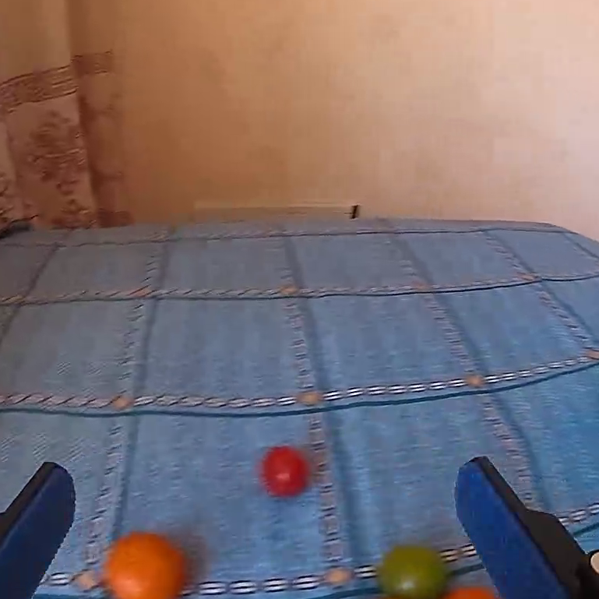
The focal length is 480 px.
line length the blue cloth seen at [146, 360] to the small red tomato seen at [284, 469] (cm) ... 14.4
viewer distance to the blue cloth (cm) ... 34.6
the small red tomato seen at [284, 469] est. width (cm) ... 2.6
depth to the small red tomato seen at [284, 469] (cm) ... 25.4
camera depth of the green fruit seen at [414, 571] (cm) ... 19.6
